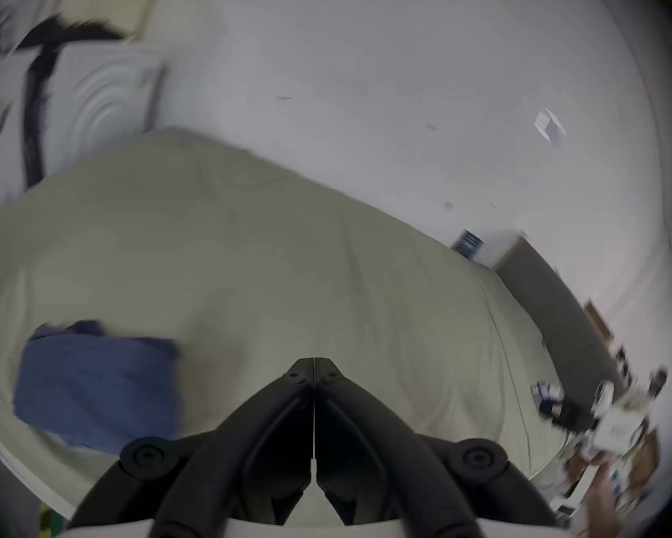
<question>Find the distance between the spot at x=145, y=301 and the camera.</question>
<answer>That's 11.2 inches.</answer>
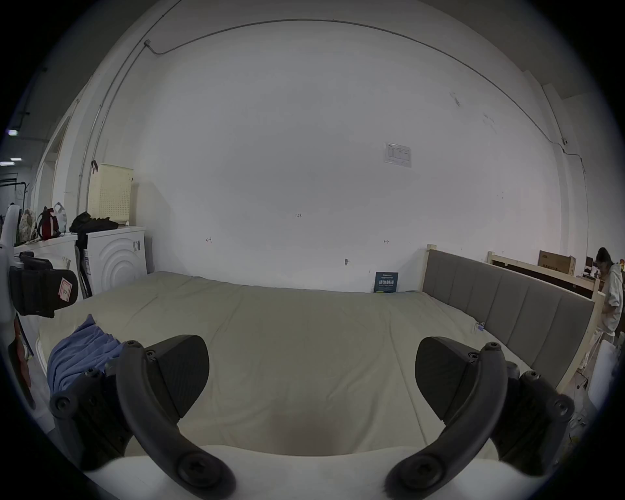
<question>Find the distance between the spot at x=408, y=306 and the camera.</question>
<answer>That's 35.6 inches.</answer>
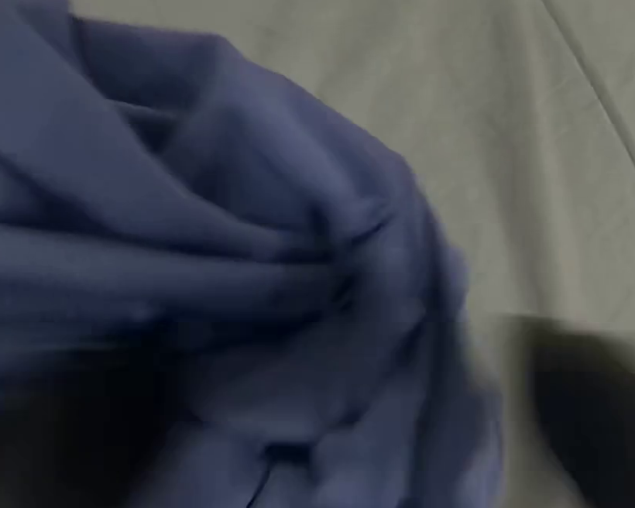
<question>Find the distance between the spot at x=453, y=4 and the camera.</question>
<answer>That's 8.3 inches.</answer>
